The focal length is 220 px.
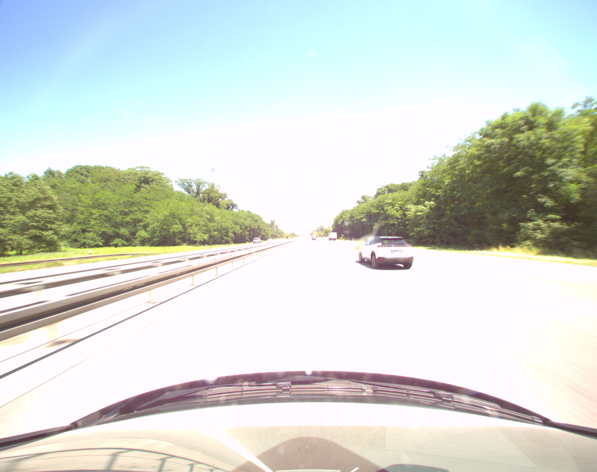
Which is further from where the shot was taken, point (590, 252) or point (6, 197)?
point (6, 197)

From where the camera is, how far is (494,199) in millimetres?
21014

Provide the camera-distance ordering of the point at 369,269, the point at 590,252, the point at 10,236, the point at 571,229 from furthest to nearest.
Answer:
the point at 10,236 → the point at 571,229 → the point at 590,252 → the point at 369,269

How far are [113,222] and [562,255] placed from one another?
83986 millimetres

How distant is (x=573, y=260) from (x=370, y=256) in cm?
1194

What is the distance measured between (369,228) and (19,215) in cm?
7596

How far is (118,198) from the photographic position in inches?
2420

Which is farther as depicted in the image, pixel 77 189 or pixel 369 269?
pixel 77 189

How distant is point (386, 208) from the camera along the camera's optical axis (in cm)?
5474

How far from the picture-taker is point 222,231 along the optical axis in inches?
2926

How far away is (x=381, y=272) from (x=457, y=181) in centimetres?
2650

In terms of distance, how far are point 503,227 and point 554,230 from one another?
3.31 metres

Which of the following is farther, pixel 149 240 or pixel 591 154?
pixel 149 240

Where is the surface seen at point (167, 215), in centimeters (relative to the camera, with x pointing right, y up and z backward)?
(-3540, 495, -5859)

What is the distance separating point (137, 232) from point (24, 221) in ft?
77.5

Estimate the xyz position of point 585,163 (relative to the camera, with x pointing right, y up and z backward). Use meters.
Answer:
(25.85, 6.45, -20.44)

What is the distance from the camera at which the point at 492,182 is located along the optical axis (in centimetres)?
2090

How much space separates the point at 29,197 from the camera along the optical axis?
37498mm

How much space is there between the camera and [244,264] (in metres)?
13.2

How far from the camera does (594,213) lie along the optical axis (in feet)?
49.3

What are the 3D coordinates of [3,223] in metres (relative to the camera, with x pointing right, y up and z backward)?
(-47.75, 1.80, -35.65)

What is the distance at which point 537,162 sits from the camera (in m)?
18.8

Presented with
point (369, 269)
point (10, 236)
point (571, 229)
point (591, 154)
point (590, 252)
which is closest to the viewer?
point (369, 269)
